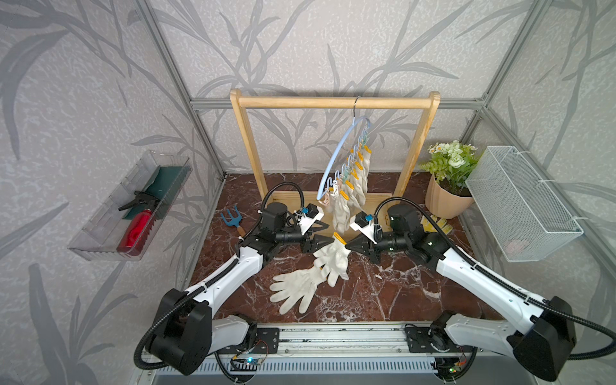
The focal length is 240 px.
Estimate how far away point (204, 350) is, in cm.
43.6
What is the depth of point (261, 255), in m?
0.581
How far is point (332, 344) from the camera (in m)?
0.754
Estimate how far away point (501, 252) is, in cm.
72.9
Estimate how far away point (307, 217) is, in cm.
66.6
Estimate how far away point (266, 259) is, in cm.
60.9
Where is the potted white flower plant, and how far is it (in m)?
(447, 195), 0.909 m
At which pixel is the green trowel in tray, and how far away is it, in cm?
(164, 175), 78.6 cm
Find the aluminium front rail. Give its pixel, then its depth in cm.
(332, 341), 76.4 cm
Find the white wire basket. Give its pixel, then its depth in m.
(523, 215), 0.648 m
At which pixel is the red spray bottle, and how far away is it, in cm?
(135, 238), 57.4 cm
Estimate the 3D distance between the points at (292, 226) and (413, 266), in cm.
52.2
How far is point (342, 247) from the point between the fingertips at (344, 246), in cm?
1.3
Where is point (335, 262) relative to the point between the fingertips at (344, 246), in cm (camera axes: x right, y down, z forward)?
-2.5, 6.0, 3.6
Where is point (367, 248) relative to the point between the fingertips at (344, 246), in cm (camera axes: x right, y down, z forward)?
5.9, -0.7, -5.3
